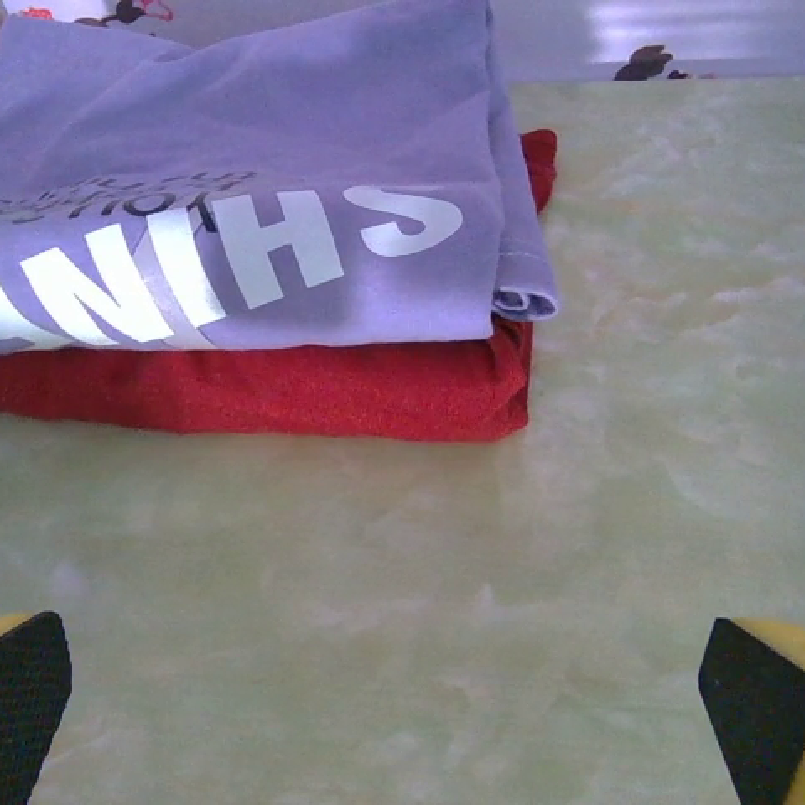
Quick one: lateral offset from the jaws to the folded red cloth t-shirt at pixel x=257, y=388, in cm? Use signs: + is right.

-3.7

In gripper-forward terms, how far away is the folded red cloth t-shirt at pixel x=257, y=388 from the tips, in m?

0.100

